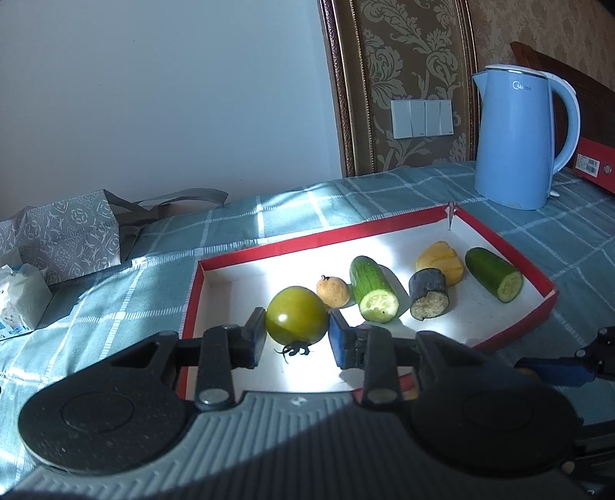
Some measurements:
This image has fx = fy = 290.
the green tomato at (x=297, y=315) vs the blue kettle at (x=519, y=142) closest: green tomato
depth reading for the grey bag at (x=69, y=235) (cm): 34.8
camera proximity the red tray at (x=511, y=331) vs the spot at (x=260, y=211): red tray at (x=511, y=331)
